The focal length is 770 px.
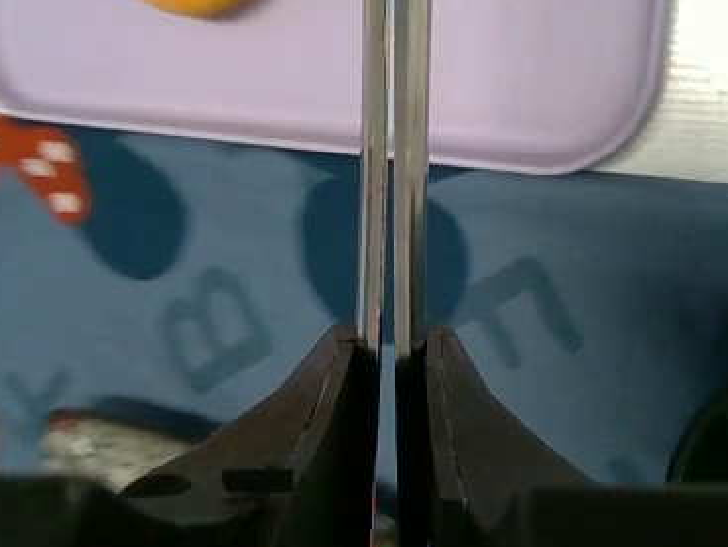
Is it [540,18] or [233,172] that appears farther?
[233,172]

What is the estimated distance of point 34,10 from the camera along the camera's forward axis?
351 mm

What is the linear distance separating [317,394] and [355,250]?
0.628 ft

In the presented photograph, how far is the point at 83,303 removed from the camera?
14.83 inches

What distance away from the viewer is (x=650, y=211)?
23.9 centimetres

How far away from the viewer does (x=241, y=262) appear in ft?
1.064

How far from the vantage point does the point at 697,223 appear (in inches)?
9.16

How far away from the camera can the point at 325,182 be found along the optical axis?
288mm

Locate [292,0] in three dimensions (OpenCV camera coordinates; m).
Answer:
(-0.026, -0.101, 0.286)

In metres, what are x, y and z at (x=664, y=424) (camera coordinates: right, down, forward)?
(0.101, 0.051, 0.253)

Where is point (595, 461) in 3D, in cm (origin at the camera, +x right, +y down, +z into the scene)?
(8.2, 6.7, 26.8)

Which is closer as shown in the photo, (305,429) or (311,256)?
(305,429)

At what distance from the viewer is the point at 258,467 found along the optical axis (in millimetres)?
82

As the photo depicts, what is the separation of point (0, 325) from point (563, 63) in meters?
0.313

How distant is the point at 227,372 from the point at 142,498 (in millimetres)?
276

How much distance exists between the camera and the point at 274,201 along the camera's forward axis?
0.305 meters

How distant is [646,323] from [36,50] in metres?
0.288

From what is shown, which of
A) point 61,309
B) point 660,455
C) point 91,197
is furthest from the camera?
point 61,309

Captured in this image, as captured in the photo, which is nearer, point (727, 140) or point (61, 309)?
point (727, 140)

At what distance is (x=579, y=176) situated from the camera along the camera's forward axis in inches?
9.68

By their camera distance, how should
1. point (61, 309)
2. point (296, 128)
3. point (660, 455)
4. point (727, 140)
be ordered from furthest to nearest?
point (61, 309) > point (296, 128) > point (660, 455) > point (727, 140)

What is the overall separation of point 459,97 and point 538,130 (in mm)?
30

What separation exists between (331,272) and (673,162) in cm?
13.4
